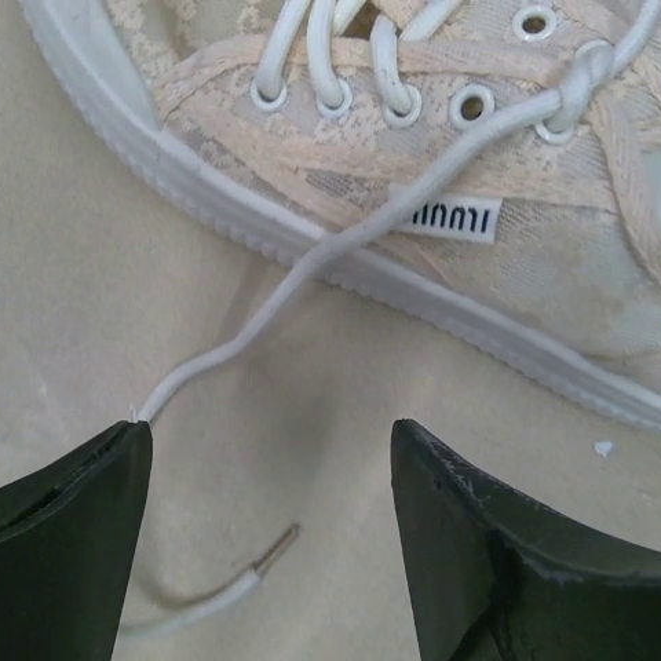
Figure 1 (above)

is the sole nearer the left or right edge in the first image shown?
left
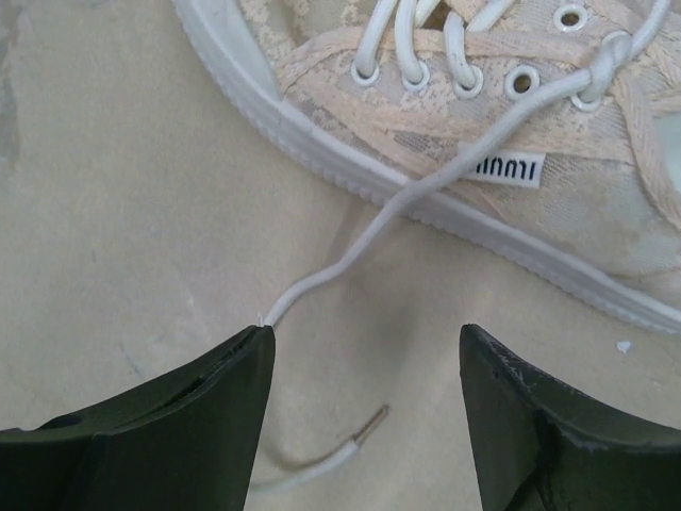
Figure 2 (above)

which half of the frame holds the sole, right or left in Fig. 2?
left
